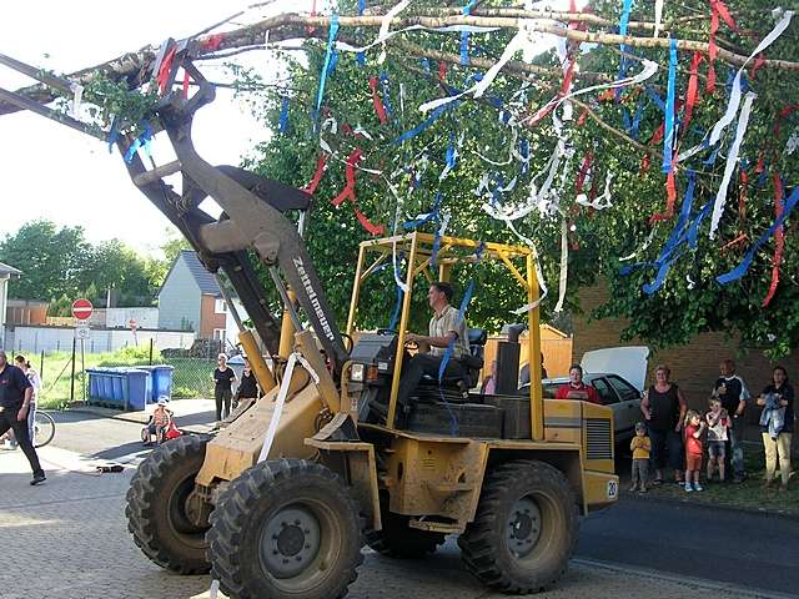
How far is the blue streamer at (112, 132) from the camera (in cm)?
666.4
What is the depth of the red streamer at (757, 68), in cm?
643.0
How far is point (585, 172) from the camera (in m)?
8.766
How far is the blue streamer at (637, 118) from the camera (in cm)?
832.0
